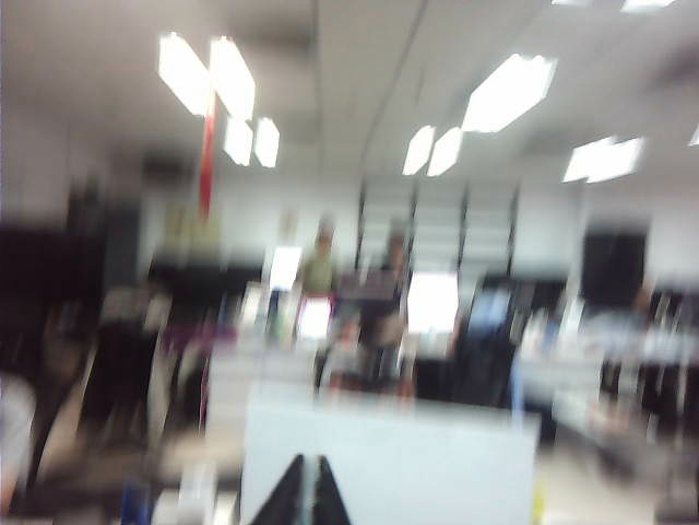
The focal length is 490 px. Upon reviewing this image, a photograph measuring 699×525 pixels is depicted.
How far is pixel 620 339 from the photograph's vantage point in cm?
459.6

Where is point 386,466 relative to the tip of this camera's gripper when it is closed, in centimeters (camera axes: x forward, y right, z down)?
(82.1, 5.9, 33.5)

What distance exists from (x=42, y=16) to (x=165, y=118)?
4.570 feet

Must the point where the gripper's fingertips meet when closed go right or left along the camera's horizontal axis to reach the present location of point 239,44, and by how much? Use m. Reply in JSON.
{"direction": "left", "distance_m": 0.755}

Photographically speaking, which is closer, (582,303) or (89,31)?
(89,31)

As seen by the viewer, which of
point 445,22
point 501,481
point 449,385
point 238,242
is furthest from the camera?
point 238,242

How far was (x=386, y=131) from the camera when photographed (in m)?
4.64

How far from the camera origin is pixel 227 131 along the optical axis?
15.259 ft

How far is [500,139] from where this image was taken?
184.39 inches

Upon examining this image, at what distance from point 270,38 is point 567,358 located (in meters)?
3.49

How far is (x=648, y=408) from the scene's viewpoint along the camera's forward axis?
398.5cm

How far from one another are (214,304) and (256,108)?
170.6 centimetres

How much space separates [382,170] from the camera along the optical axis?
550.6 centimetres

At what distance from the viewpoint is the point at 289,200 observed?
5.38 metres

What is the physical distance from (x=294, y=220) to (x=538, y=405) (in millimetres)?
2985

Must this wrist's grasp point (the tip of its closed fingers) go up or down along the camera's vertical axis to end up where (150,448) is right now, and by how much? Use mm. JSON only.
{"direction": "down", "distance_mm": 1071}

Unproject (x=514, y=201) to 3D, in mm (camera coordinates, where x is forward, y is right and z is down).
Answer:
(5410, 1701, -675)

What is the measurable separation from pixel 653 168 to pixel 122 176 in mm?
5347

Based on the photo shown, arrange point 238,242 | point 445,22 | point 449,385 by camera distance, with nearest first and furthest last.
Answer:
point 445,22 < point 449,385 < point 238,242

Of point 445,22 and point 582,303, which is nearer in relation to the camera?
point 445,22

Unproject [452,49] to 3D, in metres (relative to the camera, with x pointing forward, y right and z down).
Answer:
(3.269, 0.616, -1.404)

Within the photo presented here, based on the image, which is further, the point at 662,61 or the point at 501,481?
the point at 662,61

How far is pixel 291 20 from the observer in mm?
2956

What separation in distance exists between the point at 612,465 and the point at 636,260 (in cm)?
210.9

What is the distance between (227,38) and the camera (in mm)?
3141

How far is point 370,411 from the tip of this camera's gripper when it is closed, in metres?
0.86

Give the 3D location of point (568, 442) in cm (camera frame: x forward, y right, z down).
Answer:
(385.8, 162.2, 138.1)
